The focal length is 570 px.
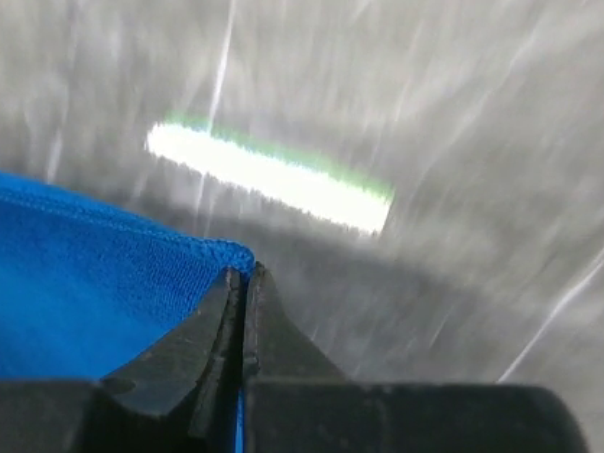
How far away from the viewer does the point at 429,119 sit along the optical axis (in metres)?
0.255

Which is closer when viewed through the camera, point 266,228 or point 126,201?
point 266,228

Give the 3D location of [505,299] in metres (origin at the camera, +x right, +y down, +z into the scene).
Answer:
(0.085, 0.031, 0.244)

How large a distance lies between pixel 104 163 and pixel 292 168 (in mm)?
111

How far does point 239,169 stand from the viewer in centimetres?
28.4

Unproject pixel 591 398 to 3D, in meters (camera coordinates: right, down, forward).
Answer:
(0.115, 0.069, 0.234)

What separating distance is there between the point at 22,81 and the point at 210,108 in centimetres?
13.1

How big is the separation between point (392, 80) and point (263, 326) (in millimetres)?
188

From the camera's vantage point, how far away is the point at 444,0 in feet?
0.834

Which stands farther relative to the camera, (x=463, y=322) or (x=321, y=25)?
(x=321, y=25)

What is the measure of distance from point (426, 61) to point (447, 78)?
0.040 feet

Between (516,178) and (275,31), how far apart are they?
0.134 metres

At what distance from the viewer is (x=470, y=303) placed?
0.249 meters

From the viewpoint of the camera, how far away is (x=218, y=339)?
95mm

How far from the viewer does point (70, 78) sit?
0.318m

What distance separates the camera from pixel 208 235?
289 millimetres

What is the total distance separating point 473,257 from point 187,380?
19.4 centimetres

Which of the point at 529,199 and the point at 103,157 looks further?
the point at 103,157

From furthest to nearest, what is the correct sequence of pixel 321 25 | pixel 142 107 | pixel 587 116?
pixel 142 107
pixel 321 25
pixel 587 116

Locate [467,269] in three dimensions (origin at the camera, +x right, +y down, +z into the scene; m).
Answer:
(0.071, 0.018, 0.249)

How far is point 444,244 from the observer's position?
0.829ft

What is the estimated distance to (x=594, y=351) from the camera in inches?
9.20

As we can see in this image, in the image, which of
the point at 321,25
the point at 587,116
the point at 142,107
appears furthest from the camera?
the point at 142,107
